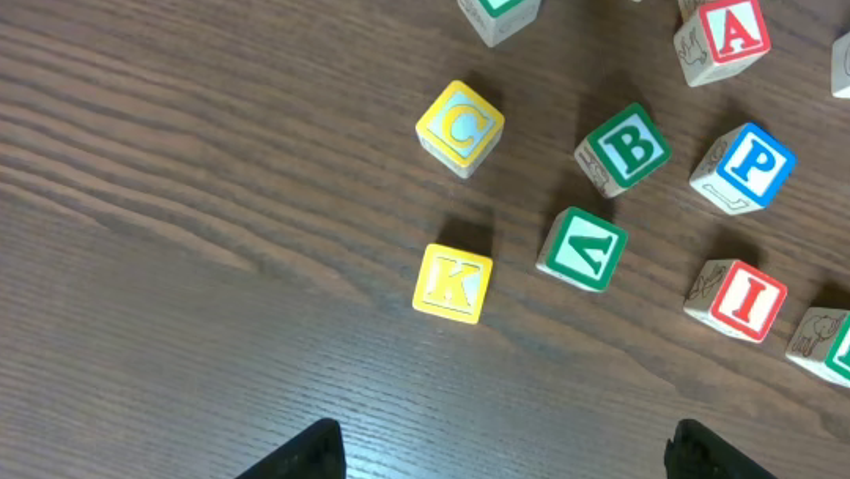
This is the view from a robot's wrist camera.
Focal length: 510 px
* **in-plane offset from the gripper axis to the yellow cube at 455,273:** Left by 2.0 cm / down by 2.9 cm
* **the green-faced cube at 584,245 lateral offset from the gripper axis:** Right by 3.7 cm
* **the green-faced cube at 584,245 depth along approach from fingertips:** 14.1 cm
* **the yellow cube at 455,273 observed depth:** 22.6 cm
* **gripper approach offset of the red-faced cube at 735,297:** 13.5 cm
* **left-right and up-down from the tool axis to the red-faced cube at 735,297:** Right by 10.8 cm / down by 4.3 cm
